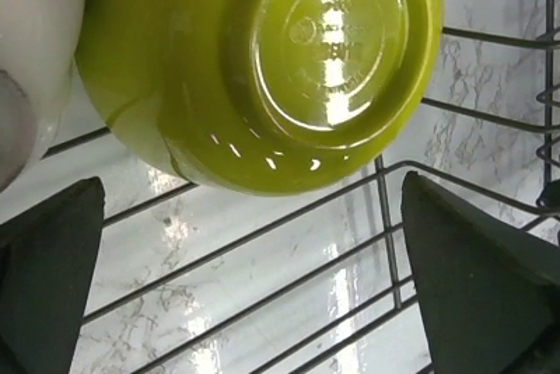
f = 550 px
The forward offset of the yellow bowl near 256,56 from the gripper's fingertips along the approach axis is 0.6 centimetres.
